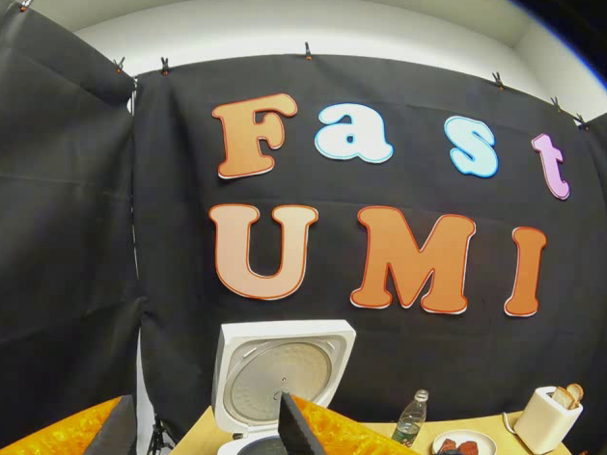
From where the picture was taken, point <41, 413> is about 386 mm away.
In this image, the depth of point <267, 448> is roughly 429 mm.
Point <393, 332> is at a depth of 814 mm.
For point <113, 302> versus point <317, 111>, closer to the camera is point <113, 302>.
Between point <211, 339> and point <453, 331>, the distance is 775 mm.
Point <453, 331> sits 799 mm from the camera.
Point <211, 339> has a depth from the camera of 914 mm.
